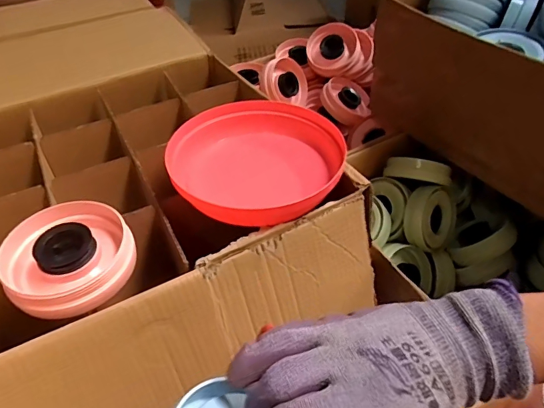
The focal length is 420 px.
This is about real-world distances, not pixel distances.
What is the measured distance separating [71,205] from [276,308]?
26.9 centimetres

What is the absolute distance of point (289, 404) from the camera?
0.638 ft

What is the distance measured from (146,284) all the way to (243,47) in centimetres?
167.7

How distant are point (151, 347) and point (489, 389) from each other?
34.4 cm

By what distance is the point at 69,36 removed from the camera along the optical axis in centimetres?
93.1

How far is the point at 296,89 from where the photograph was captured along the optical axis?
1078 mm

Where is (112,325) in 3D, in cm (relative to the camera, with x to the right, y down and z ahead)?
(-16.3, 12.4, 43.2)

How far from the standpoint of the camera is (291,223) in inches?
19.65

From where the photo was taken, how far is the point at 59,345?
419 millimetres

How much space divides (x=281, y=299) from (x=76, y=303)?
232 millimetres

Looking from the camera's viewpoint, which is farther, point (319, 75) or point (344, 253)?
point (319, 75)

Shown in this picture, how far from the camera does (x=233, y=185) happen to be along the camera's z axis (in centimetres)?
57.2

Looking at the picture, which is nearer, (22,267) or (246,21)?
(22,267)

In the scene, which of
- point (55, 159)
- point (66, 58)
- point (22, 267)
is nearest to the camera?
point (22, 267)

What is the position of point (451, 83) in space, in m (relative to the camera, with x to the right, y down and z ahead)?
(0.312, -0.211, 0.731)

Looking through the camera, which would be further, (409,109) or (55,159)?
(409,109)

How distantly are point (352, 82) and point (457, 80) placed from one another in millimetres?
421

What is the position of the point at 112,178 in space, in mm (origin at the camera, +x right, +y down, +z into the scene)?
(-240, -39, 634)

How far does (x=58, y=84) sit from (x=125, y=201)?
451mm

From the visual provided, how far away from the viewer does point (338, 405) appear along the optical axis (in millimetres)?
191

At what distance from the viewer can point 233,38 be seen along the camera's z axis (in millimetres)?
2138

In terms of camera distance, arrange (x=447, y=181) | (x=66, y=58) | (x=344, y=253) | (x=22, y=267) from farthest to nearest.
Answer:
(x=66, y=58) > (x=447, y=181) > (x=344, y=253) > (x=22, y=267)

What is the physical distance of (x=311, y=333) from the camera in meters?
0.225
